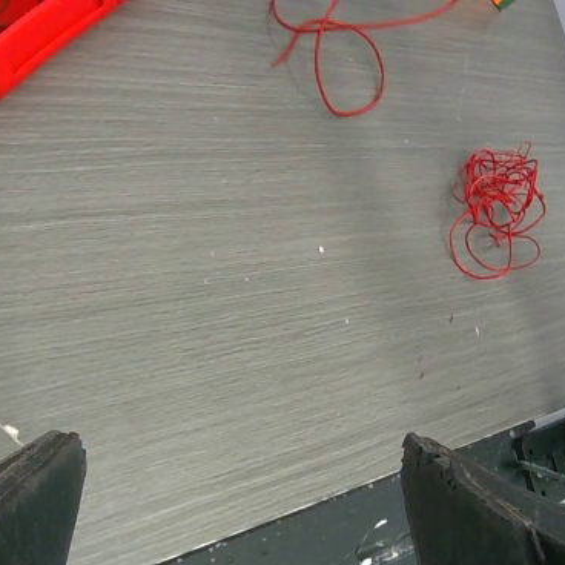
Which way should the end effector shift to line up with the red bin @ (14, 31), left or right?
a: right b: left
b
Depth to the red bin @ (14, 31), please.
a: 35 centimetres b: 16 centimetres c: 7 centimetres
a
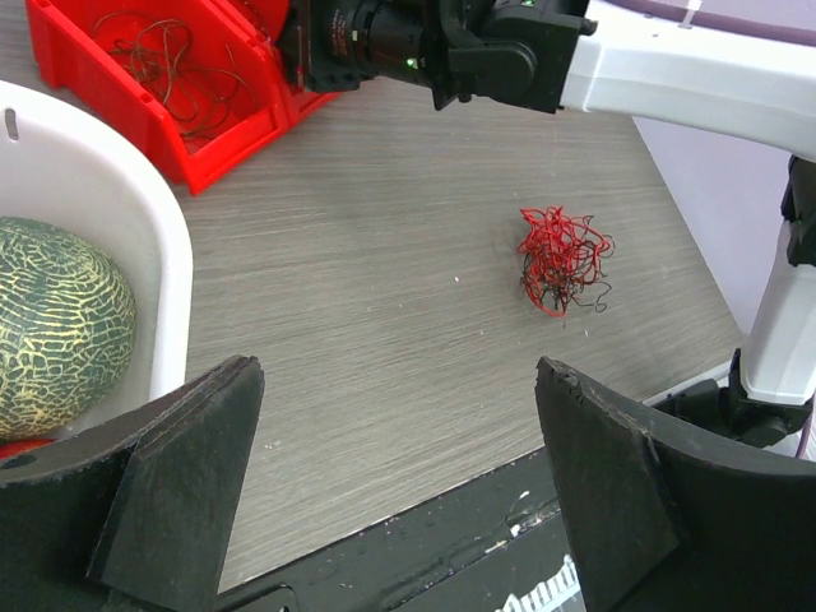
Which way should the end effector shift to line up with the green melon @ (51, 319), left or right?
a: right b: left
b
Depth to the green melon @ (51, 319), please.
a: 24 centimetres b: 13 centimetres c: 7 centimetres
a
